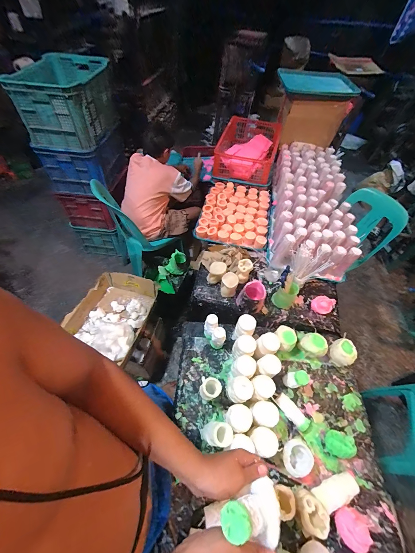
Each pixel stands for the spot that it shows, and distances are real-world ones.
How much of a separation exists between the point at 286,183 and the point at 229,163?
325mm

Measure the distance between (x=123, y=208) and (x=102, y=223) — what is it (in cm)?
34.2

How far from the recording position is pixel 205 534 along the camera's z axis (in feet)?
1.161

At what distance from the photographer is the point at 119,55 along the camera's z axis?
5.695ft

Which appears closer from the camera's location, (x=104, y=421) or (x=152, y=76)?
(x=104, y=421)

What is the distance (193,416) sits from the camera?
2.320ft

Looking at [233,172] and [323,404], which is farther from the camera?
[233,172]

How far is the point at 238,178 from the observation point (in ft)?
4.289

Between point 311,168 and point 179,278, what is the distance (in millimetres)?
921

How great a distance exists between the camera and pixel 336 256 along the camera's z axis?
91.8 cm

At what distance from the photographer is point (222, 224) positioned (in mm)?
1107

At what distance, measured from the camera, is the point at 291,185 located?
113.3 cm

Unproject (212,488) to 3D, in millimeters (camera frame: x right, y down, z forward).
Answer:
(7, 320, 369)

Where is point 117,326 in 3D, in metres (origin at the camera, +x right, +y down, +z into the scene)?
(-0.428, 0.232, 1.120)

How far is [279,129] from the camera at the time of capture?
1.377 meters

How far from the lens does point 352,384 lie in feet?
2.591

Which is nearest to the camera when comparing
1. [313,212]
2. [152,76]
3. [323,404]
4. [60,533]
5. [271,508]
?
[60,533]

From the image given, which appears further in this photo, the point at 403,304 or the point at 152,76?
the point at 152,76

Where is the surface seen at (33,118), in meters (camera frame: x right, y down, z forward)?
(-0.807, -0.732, 1.060)

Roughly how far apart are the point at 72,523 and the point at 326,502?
2.070ft

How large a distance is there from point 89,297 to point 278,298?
90.5 cm

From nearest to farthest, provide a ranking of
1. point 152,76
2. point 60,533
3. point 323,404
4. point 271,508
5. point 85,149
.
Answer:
point 60,533, point 271,508, point 323,404, point 85,149, point 152,76

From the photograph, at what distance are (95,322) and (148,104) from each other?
2.182 meters
